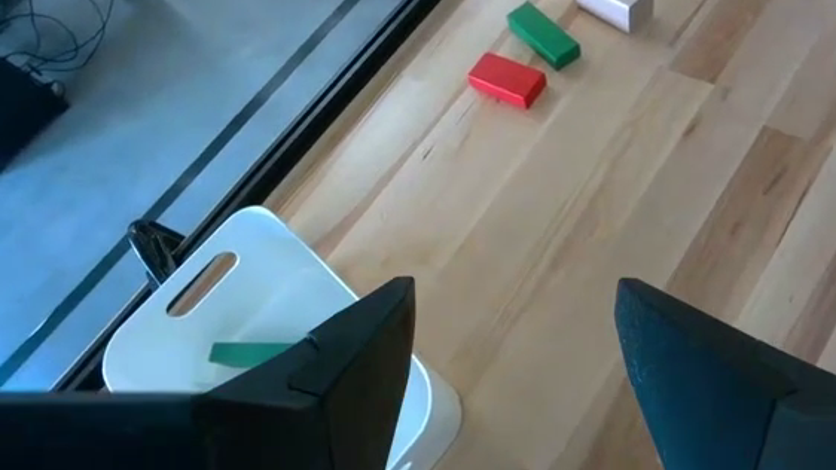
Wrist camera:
Input: If this camera image were flipped horizontally twice, which side of the green block @ x=533, y=27 would the green cube @ x=232, y=354 be on: left or right?
Output: left
Input: Seen from the camera, in which direction would pushing the green cube @ x=232, y=354 sideways first bring it nearer to the green block @ x=533, y=27: left or right?
Output: right
Input: If the photo is trimmed a little at a time from the top, which of the green block @ x=533, y=27 or the green cube @ x=232, y=354 gets cut off first?
Output: the green block
